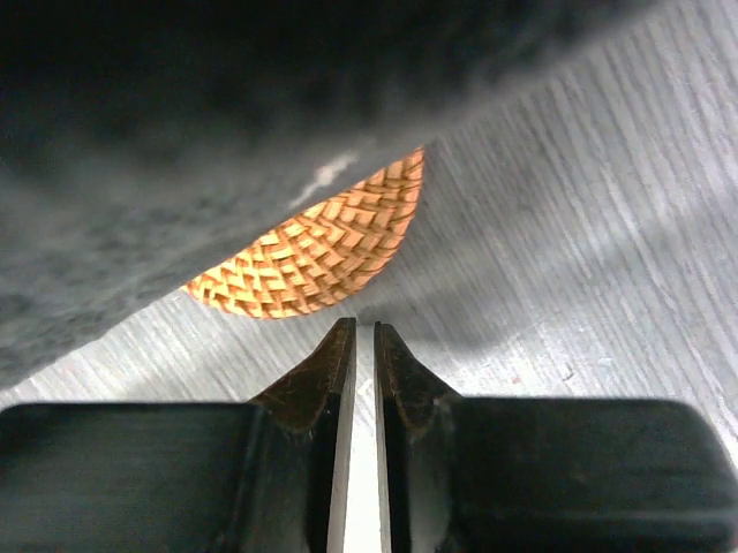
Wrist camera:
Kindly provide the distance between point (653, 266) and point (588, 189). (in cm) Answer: Approx. 3.0 cm
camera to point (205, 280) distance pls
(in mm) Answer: Approx. 156 mm
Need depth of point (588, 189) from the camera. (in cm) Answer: Approx. 12.9 cm
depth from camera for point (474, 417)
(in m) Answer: Approx. 0.036 m
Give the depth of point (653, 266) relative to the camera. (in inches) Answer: Approx. 5.2 in
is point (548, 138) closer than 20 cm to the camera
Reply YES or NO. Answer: YES
